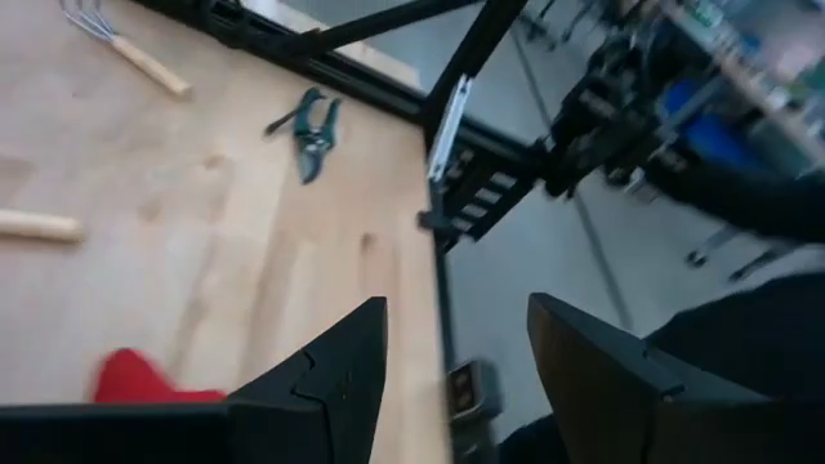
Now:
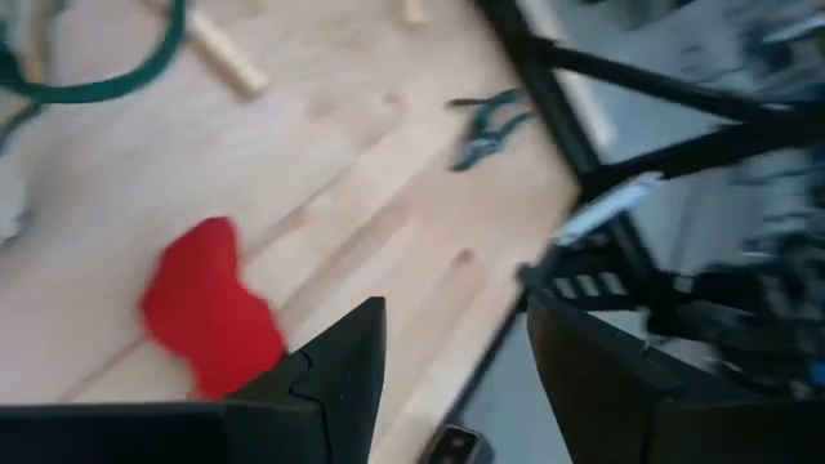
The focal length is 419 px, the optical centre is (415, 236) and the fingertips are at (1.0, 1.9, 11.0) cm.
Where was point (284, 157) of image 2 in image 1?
[146, 270]
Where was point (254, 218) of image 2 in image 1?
[159, 334]
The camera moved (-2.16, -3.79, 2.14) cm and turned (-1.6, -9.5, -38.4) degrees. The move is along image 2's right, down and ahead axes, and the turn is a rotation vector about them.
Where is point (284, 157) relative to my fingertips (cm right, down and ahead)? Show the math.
Match in image 1: (146, 270)
Lens distortion: small
Corrected for the turn = (146, 270) rotated by (1.6, 9.5, 38.4) degrees = (267, 117)
Parallax in y = 117 − 157 = -40 px
Pixels from centre = 117 − 236 = -119 px
Depth = (focal length × move down − pixels from centre × move ahead) ÷ parallax = (419 × (-3.79) − (-119) × 2.14) ÷ (-40) = (-1588.01 − (-254.66)) ÷ (-40) = -1333.35 ÷ (-40) = 33.3 cm
Right of the camera = (x − centre x) × depth ÷ focal length = (284 − 415) × 33.3 ÷ 419 = -10.4 cm
Down from the camera = (y − centre y) × depth ÷ focal length = (157 − 236) × 33.3 ÷ 419 = -6.3 cm
Offset = (right, down, depth) − fingertips = (-10.4, -6.3, 33.3) − (1.0, 1.9, 11.0) = (-11.4, -8.2, 22.3) cm
If I closed now, would that point be between the fingertips? no
